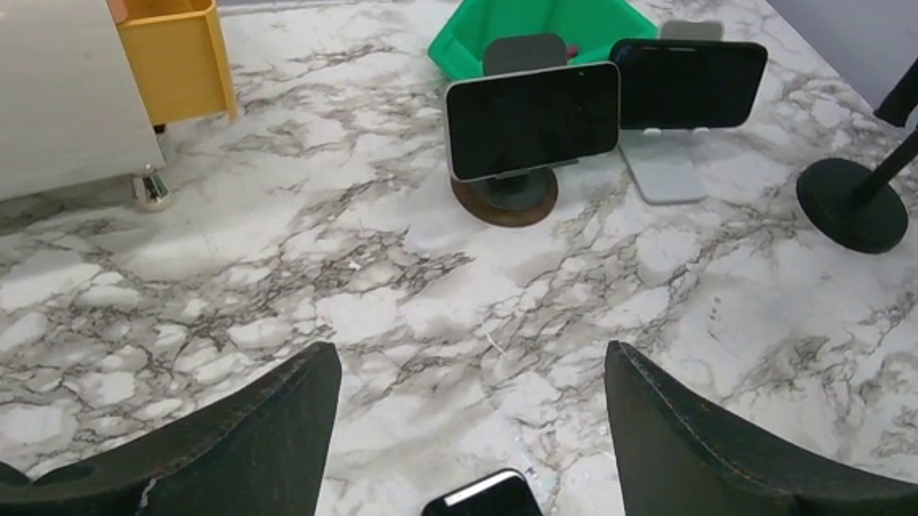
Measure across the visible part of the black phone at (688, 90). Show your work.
True span: about 7.6 cm
Edges: (688, 40), (688, 128)
Span in the image = 128 - 40 = 88 px
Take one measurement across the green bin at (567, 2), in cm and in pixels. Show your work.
True span: about 19.6 cm
Edges: (428, 52), (626, 3)
Span in the image = sqrt((626 - 428)^2 + (52 - 3)^2) = 204 px
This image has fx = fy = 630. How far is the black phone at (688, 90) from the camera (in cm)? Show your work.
Distance from the camera = focal length * true span / span in the image = 630 * 7.6 / 88 = 54.4 cm
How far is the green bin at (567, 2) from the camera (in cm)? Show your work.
Distance from the camera = focal length * true span / span in the image = 630 * 19.6 / 204 = 60.5 cm
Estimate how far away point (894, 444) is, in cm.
48.4
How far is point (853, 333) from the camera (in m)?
0.54
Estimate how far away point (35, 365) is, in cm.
38.1
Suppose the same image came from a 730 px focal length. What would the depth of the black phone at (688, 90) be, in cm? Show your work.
Distance from the camera = focal length * true span / span in the image = 730 * 7.6 / 88 = 63.0 cm
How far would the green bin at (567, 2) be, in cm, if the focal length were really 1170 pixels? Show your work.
Distance from the camera = focal length * true span / span in the image = 1170 * 19.6 / 204 = 112.4 cm
